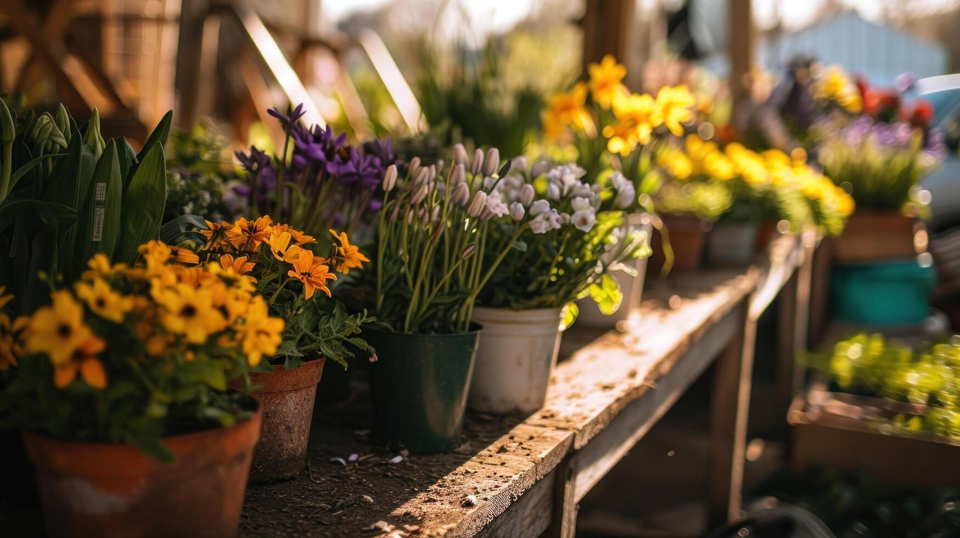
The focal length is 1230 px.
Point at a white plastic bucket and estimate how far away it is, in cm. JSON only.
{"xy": [514, 358], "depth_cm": 147.5}
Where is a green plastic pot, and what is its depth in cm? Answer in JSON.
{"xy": [420, 388], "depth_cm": 133.0}
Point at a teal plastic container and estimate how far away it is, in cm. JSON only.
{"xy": [882, 293], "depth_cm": 352.9}
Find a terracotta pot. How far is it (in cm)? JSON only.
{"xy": [284, 420], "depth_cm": 124.3}
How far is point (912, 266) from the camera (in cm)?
347.6
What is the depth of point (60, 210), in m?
1.141
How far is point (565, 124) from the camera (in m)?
2.192
